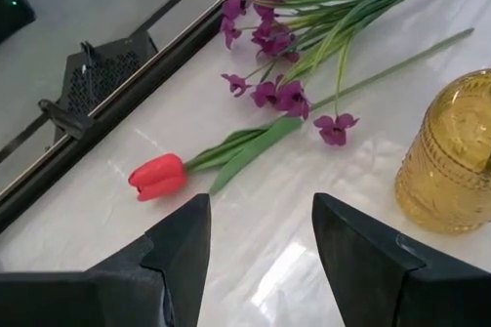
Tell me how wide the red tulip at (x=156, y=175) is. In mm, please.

about 31 millimeters

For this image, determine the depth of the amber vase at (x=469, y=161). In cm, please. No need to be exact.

about 15 centimeters

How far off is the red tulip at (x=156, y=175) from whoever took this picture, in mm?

about 264 millimeters

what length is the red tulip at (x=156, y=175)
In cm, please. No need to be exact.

about 4 centimeters

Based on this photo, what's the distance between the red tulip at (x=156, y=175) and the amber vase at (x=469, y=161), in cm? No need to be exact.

about 21 centimeters

